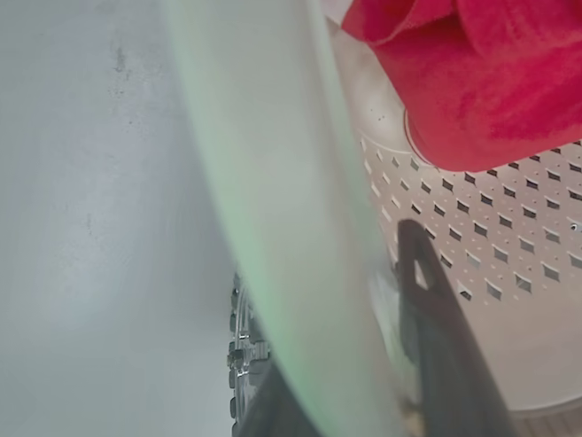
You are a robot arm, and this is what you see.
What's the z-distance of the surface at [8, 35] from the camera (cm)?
40.2 centimetres
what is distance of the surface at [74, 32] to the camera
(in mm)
399 millimetres
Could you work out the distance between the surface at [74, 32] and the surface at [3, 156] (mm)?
134 millimetres
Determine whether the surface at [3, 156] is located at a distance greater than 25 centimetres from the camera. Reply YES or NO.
YES
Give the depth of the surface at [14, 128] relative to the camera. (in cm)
43.5 centimetres
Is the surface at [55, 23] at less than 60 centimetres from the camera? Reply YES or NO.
YES
